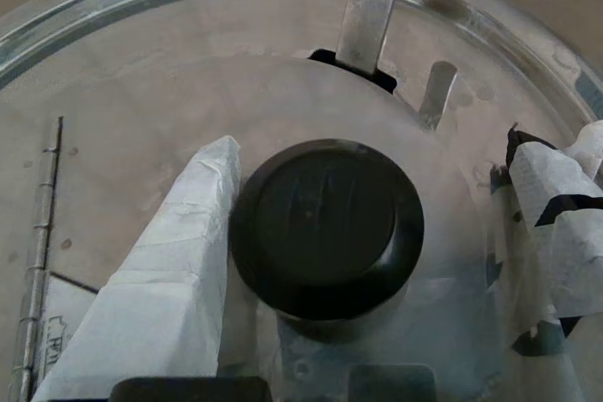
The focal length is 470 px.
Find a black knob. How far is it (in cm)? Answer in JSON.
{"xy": [326, 225], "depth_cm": 10.9}
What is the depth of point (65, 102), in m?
0.156
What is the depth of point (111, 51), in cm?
16.4
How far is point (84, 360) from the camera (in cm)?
6.5
